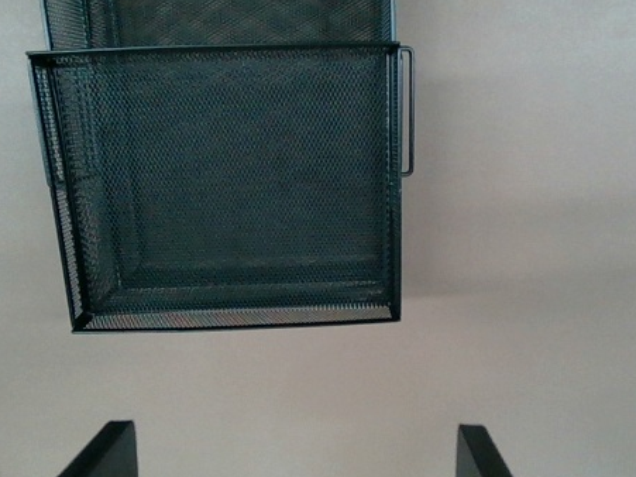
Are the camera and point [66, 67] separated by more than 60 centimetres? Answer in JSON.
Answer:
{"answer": false}
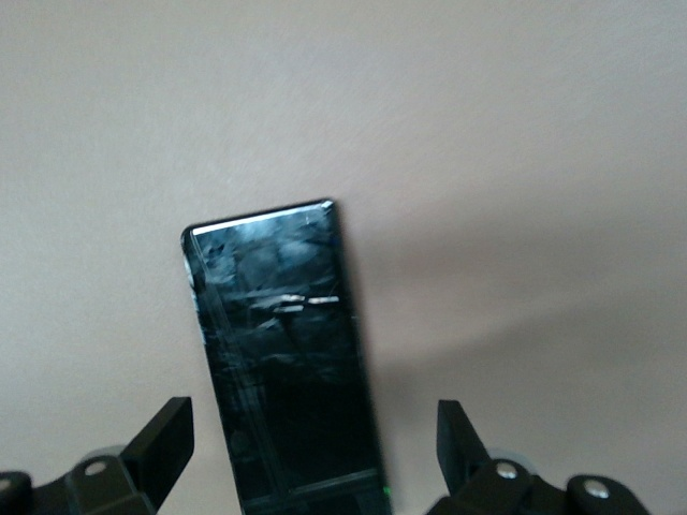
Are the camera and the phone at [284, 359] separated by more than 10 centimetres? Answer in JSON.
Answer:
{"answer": true}
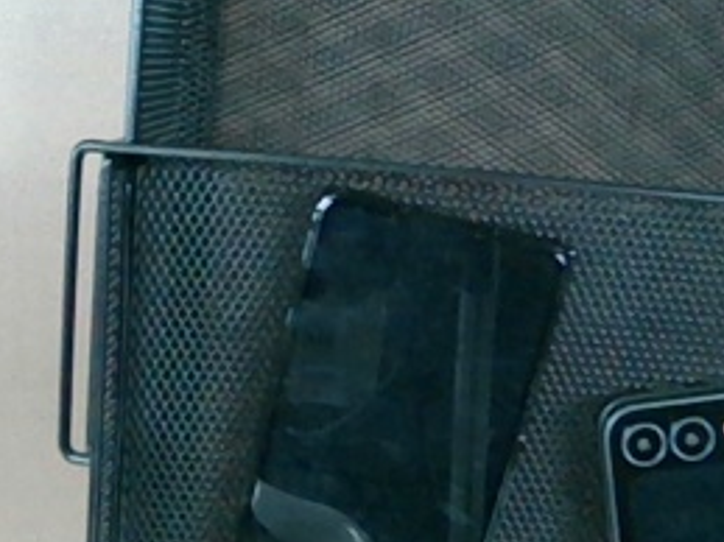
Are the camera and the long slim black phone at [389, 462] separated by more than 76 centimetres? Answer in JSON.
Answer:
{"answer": false}
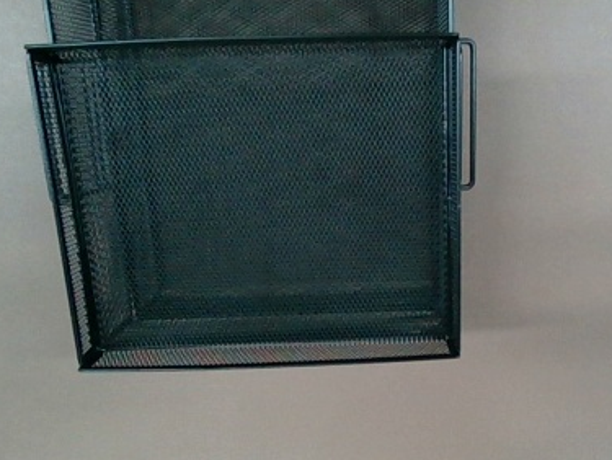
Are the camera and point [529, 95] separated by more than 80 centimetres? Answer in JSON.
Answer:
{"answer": false}
